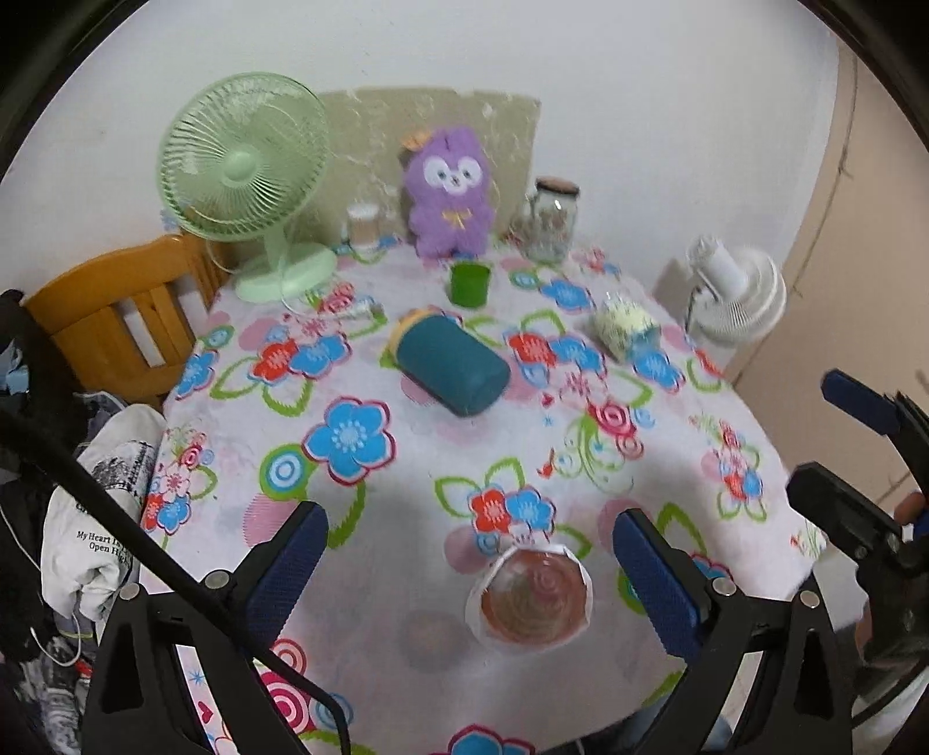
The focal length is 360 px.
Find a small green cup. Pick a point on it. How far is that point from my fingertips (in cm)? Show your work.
Where the fingertips would meet: at (467, 498), depth ≈ 13.1 cm
Small green cup: at (469, 284), depth ≈ 41.9 cm
Ahead = object depth − fingertip depth = 41.9 − 13.1 = 28.8 cm
Right of the fingertips ≈ 0.2 cm
Down from the fingertips ≈ -18.2 cm
Total distance = √(ahead² + right² + down²) = √(28.8² + 0.2² + (-18.2)²) = 34.1 cm
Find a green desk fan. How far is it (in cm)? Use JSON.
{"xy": [243, 153], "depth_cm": 24.6}
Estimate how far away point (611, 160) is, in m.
0.556
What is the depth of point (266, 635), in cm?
6.1
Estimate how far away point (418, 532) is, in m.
0.254
